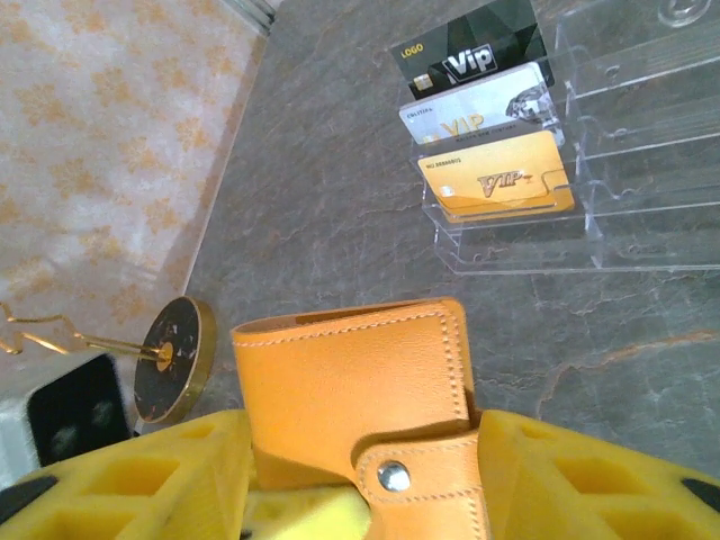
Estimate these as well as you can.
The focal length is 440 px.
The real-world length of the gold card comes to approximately 8.3 cm.
